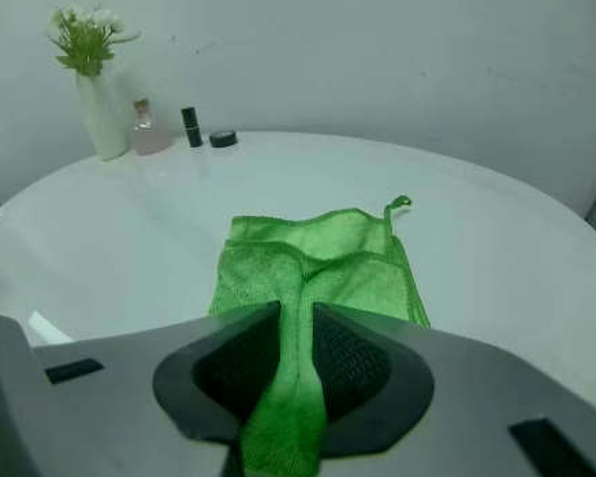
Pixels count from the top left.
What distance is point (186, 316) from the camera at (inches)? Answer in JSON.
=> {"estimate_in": 5.0}
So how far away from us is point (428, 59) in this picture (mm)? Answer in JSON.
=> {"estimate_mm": 260}
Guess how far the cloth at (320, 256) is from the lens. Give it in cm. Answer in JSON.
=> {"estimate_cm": 13.8}
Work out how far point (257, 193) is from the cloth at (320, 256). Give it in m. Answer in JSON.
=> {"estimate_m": 0.125}
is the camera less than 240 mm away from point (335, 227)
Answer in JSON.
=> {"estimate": true}
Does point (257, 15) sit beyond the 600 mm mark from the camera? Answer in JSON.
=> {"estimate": false}
